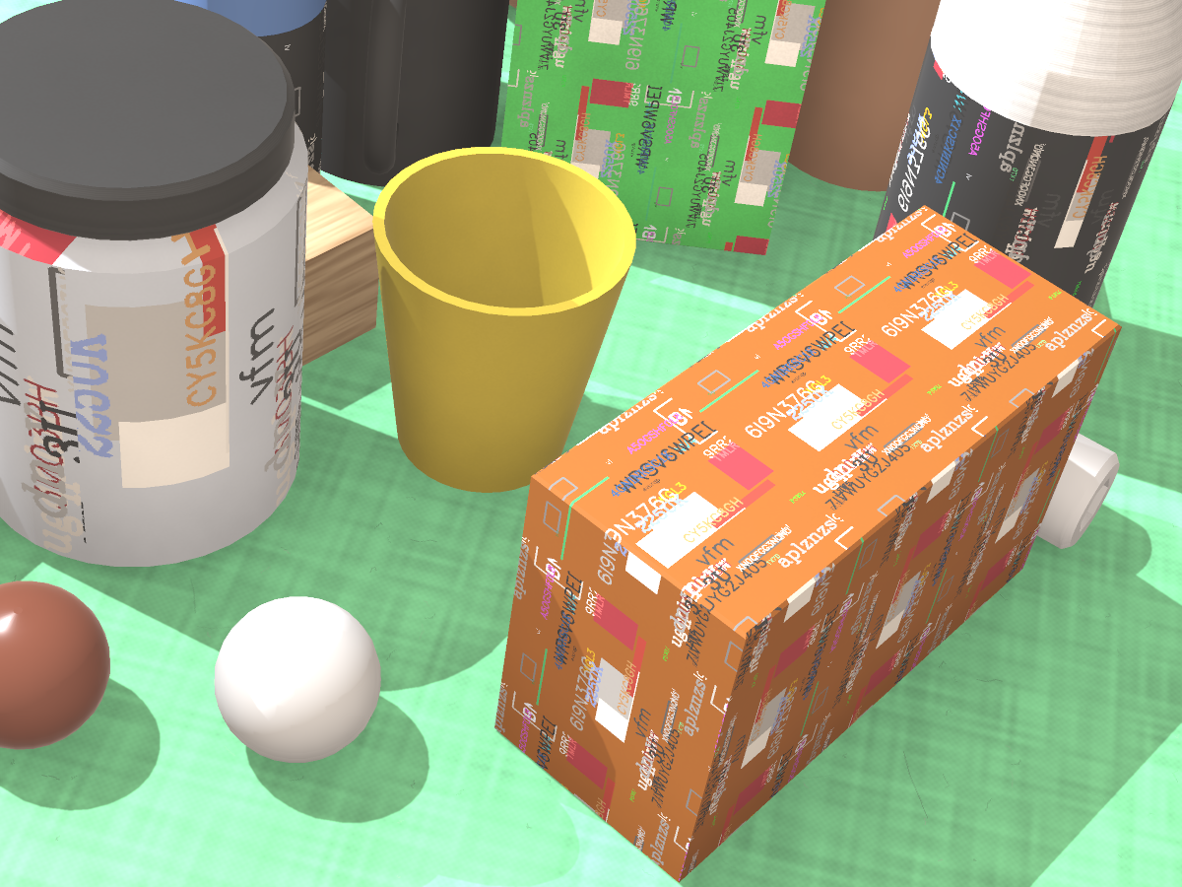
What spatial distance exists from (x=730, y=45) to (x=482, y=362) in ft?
0.466

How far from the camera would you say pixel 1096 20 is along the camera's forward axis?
523 millimetres

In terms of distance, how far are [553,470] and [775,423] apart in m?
0.055

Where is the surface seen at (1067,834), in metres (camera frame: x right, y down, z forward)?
(0.119, 0.098, 0.512)

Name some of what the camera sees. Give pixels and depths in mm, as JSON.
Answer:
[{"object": "mug", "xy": [430, 82], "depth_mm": 635}]

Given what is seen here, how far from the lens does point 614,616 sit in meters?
0.452

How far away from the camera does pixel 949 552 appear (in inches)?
19.86

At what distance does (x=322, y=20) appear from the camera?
1.923 feet

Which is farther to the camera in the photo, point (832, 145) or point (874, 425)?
point (832, 145)

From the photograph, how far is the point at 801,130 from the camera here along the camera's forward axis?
0.685 metres

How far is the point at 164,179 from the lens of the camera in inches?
17.77

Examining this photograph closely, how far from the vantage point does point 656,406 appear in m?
0.467

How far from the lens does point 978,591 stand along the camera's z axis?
0.550m

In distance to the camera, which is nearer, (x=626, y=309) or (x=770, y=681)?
(x=770, y=681)

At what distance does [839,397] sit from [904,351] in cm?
2.5

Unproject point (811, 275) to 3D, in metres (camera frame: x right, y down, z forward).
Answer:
(0.071, -0.054, 0.655)

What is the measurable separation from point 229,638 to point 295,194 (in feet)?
0.349

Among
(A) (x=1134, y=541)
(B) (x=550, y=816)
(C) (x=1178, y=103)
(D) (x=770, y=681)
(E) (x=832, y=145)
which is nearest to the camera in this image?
(D) (x=770, y=681)
